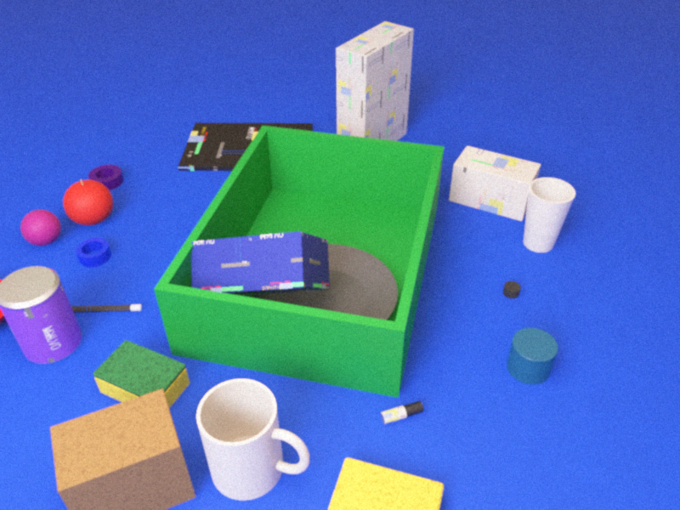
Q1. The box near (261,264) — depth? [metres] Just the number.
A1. 0.775

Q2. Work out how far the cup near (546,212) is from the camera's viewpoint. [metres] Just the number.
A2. 0.918

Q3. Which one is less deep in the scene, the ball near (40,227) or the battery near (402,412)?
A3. battery

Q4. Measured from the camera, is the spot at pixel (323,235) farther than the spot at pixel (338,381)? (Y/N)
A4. Y

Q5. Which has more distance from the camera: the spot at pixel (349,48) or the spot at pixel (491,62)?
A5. spot at pixel (491,62)

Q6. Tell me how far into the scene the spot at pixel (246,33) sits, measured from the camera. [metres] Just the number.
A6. 1.651

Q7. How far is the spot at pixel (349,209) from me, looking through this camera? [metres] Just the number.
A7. 1.058

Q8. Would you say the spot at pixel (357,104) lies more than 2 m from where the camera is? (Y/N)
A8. N

